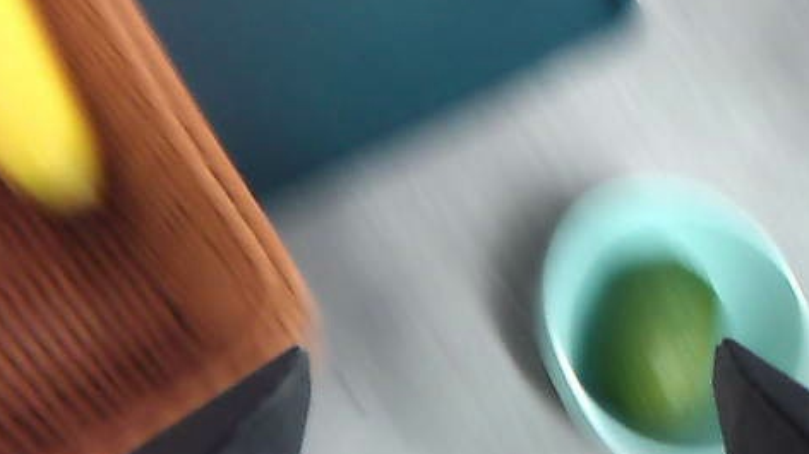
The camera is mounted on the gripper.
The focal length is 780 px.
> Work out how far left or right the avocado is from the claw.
5.5 centimetres right.
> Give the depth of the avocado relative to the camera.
31.6 centimetres.
